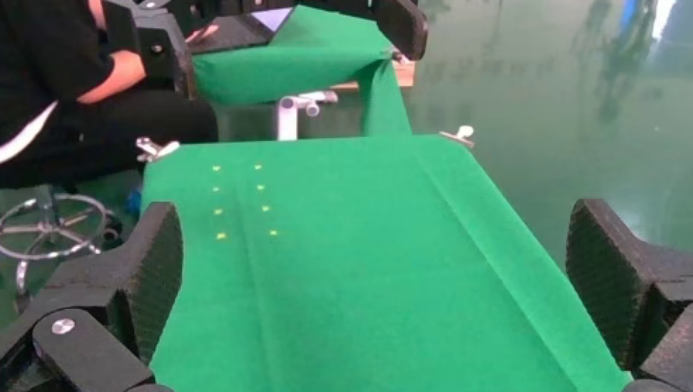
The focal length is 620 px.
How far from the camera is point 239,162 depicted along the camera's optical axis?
3.430ft

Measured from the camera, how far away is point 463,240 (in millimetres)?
884

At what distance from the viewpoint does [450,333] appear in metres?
0.741

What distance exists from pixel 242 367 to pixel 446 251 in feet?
1.084

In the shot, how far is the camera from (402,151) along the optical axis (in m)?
1.084

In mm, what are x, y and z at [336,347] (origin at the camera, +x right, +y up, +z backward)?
(-12, -176, -720)

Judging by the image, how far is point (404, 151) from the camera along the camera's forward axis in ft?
3.558

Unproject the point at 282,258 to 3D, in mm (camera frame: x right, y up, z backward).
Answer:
(-87, -86, -844)

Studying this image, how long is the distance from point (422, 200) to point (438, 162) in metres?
0.122

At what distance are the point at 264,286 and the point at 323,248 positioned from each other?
10.8 centimetres

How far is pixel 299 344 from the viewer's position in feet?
2.363

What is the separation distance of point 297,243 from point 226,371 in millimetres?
237

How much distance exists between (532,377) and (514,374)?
0.020 m

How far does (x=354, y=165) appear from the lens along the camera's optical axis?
104.8 centimetres

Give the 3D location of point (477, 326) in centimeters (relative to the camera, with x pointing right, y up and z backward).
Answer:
(15.9, -15.8, -75.0)

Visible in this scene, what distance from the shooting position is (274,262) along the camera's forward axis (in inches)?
32.93

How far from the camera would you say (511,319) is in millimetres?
762

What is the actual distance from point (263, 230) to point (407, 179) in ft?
0.855
